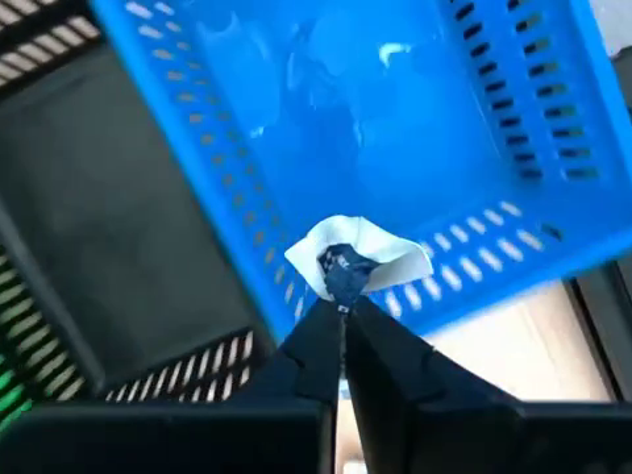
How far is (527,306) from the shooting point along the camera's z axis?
0.183 metres

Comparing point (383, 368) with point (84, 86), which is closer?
point (383, 368)

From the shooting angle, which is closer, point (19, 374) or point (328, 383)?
point (328, 383)

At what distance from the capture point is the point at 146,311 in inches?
7.04

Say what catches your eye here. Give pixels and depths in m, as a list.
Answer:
- blue bin (400, 119): 0.165 m

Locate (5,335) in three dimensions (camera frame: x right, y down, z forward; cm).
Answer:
(-12.0, 3.8, 15.9)

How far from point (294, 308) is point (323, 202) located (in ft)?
0.169

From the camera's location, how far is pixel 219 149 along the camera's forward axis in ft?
0.445

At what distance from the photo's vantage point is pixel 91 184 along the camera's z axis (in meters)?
0.168

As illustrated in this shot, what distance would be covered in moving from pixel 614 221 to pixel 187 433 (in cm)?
13.7

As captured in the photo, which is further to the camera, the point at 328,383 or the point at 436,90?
the point at 436,90

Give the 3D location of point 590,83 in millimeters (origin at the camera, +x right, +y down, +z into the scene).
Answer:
(74, -42, 118)

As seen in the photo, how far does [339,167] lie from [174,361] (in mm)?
108

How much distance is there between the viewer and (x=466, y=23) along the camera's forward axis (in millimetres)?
152

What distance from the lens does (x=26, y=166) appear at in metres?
0.166

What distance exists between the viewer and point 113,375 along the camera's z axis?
18.4 cm

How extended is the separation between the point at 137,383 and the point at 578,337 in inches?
7.55

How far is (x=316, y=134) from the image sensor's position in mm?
166
